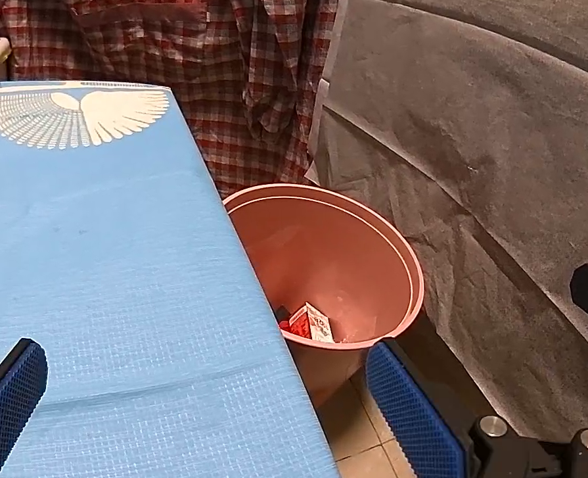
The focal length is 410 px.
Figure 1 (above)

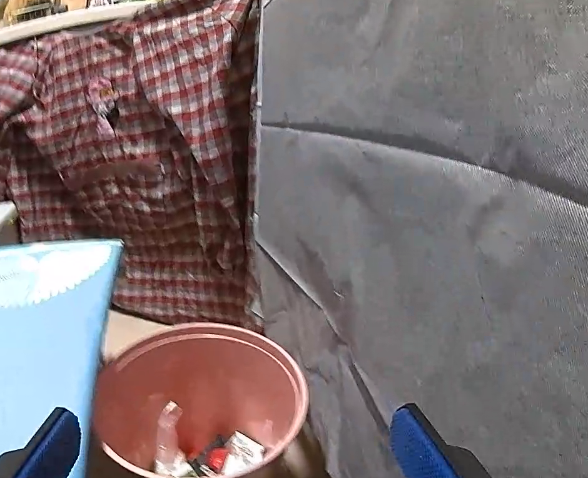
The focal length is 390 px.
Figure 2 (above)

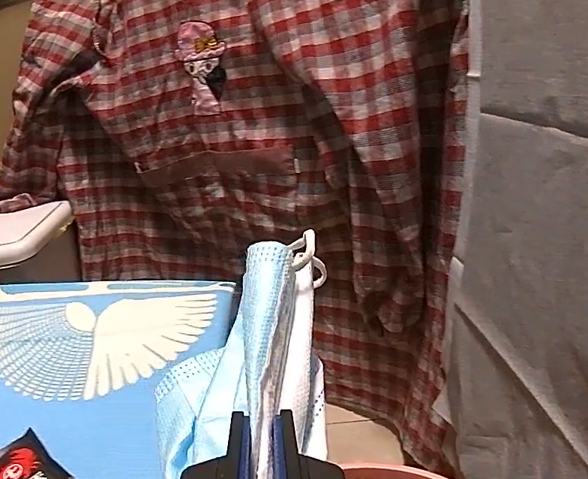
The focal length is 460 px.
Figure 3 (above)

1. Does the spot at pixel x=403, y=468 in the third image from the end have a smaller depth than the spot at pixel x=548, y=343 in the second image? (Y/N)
N
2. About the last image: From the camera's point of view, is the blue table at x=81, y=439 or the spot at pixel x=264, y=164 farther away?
The spot at pixel x=264, y=164
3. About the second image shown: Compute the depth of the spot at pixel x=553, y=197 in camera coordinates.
0.134 m
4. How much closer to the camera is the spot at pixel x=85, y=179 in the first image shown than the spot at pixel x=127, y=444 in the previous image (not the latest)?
0.059 m
